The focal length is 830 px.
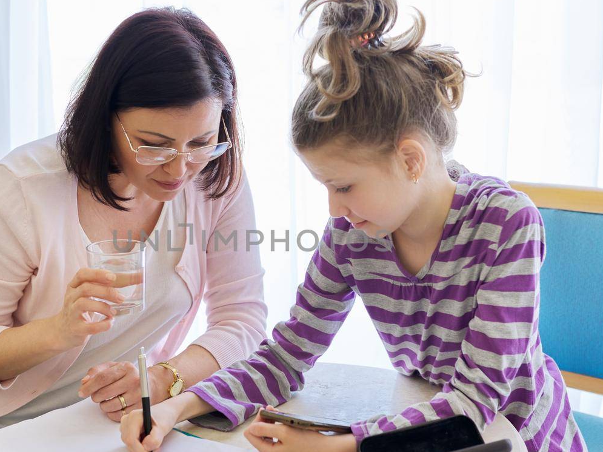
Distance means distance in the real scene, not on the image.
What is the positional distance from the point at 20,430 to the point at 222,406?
300mm

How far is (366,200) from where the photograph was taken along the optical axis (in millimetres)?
1251

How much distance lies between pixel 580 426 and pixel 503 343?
62 cm

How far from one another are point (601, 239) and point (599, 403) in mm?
612

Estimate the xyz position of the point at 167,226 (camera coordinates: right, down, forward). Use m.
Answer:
(-0.27, 0.00, 1.67)

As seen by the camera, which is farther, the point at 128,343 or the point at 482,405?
the point at 128,343

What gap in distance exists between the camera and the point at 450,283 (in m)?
1.30

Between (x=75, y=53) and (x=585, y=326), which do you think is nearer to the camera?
(x=585, y=326)

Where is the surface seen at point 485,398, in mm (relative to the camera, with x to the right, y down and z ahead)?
(257, 243, 1188)

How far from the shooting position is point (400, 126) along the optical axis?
124 cm

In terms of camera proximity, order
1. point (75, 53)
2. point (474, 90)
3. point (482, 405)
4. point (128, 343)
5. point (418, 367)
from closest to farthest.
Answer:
point (482, 405)
point (418, 367)
point (128, 343)
point (474, 90)
point (75, 53)

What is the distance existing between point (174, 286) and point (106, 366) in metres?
0.36

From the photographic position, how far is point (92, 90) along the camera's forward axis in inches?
59.1

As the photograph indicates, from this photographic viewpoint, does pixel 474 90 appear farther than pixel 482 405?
Yes

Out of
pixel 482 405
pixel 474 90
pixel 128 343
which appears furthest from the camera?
pixel 474 90

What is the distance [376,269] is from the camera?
4.55 ft

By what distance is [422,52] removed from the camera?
1283 mm

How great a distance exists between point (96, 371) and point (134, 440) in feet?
0.75

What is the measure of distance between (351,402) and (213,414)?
221 millimetres

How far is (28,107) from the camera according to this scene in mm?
2546

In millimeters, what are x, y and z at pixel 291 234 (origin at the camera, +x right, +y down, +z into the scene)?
(-27, 24, 2270)

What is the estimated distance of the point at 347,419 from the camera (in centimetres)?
126

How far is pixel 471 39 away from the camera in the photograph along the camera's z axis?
6.56 ft
